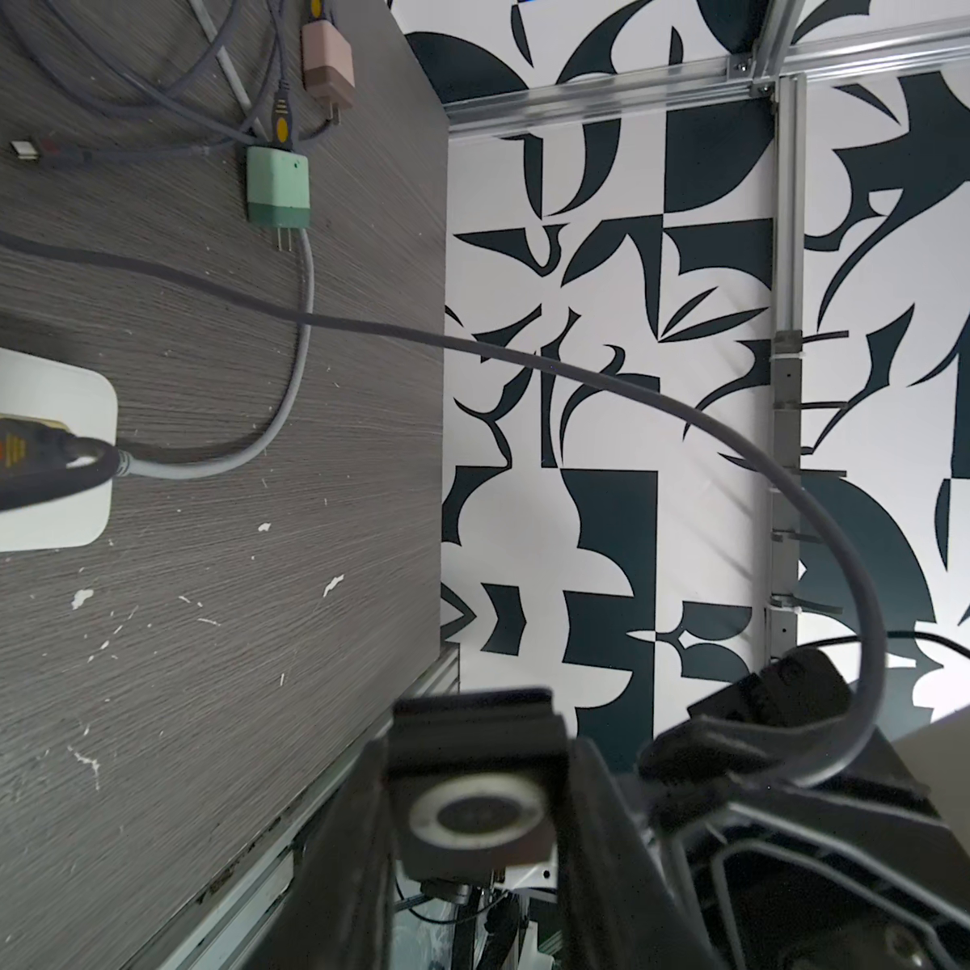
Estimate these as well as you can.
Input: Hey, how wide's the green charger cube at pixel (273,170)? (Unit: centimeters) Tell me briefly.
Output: To grasp the green charger cube at pixel (273,170), the gripper must open about 4.1 cm.
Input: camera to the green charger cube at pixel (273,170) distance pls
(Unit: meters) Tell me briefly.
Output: Looking through the camera, the green charger cube at pixel (273,170) is about 0.362 m away.
